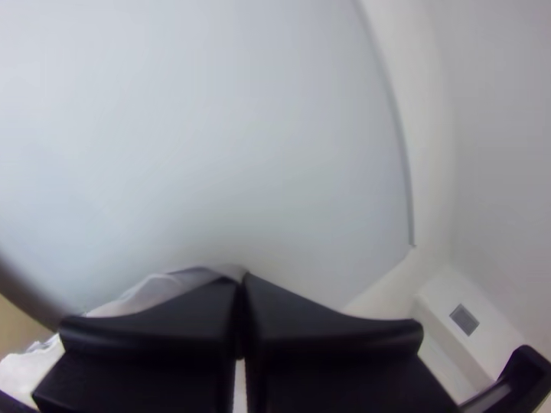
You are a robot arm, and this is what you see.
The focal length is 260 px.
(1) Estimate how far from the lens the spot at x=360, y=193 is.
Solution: 92.1 centimeters
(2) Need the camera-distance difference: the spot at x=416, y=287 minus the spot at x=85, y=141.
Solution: 111.1 centimeters
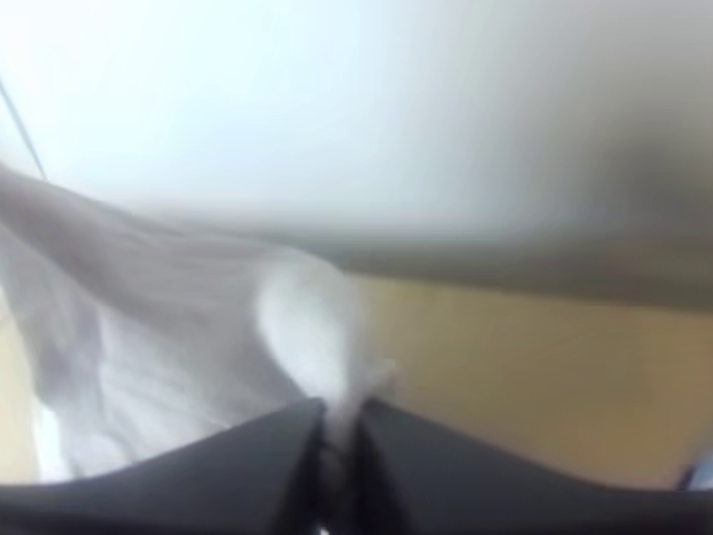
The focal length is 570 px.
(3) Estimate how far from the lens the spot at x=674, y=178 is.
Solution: 56.8 centimeters
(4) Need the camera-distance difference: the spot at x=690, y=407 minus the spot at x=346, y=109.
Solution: -30.9 centimeters
